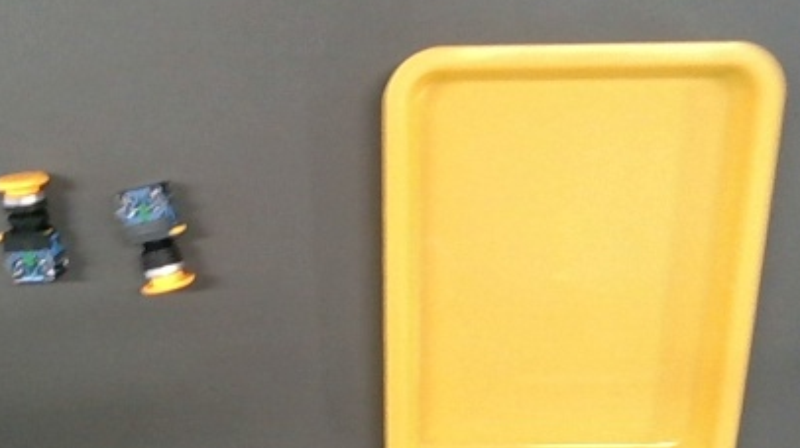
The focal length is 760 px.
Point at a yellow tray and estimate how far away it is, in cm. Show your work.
Position in the image: (576, 191)
Edges: (386, 266), (759, 266)
Span in the image = 759 − 386 = 373 px
Physical span ≈ 26.7 cm
Depth = focal length × physical span / span in the image = 760 × 26.7 / 373 = 54.4 cm
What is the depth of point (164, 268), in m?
0.559
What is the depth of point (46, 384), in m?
0.618
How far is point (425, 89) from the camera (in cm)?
52.9
